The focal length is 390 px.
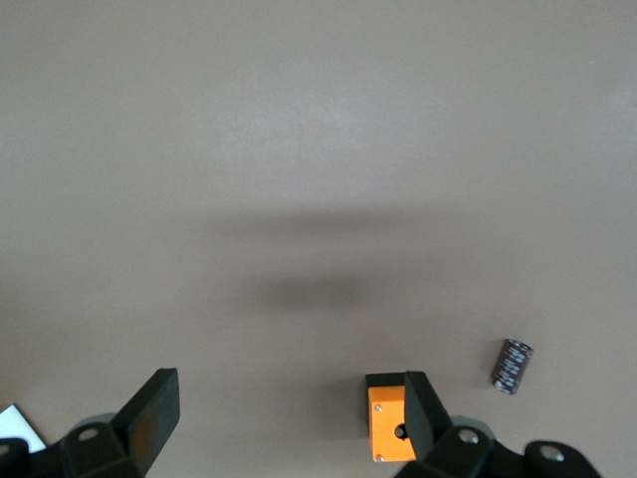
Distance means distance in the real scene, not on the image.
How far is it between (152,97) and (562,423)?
661 mm

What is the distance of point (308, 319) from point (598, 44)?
0.455m

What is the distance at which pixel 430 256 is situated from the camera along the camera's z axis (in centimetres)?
46.7

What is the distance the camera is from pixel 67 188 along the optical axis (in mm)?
446

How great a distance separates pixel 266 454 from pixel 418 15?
572 mm

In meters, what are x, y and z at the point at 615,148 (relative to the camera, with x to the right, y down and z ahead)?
(0.343, -0.107, 0.444)

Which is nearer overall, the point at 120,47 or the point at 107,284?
the point at 120,47

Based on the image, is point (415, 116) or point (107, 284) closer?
point (415, 116)

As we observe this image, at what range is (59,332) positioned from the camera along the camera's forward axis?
1.575 ft

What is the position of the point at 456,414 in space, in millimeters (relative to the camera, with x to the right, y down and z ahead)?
(180, 232, 510)

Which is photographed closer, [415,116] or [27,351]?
[415,116]

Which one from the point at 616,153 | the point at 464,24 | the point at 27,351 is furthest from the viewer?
the point at 27,351

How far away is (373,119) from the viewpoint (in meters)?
0.435

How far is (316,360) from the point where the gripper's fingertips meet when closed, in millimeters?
341

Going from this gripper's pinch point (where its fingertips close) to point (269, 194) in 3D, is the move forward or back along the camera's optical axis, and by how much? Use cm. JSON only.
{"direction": "forward", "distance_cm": 28.7}

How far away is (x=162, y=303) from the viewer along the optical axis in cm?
47.4

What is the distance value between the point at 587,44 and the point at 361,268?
35.4 cm

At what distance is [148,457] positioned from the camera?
0.122m

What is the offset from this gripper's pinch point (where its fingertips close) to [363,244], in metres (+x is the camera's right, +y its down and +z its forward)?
(0.062, -0.055, 0.299)

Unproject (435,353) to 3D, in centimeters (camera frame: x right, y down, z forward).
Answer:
(14.6, 14.4, 49.1)

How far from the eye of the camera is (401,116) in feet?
1.428

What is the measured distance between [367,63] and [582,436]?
0.560 meters

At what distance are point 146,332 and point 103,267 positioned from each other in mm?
96

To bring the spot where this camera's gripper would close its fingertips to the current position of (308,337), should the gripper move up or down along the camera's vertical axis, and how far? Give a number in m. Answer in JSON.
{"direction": "down", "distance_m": 0.062}

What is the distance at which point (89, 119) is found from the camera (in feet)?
1.416

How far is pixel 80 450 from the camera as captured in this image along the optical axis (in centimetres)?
10.0

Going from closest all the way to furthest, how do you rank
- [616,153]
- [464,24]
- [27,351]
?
[464,24] → [616,153] → [27,351]
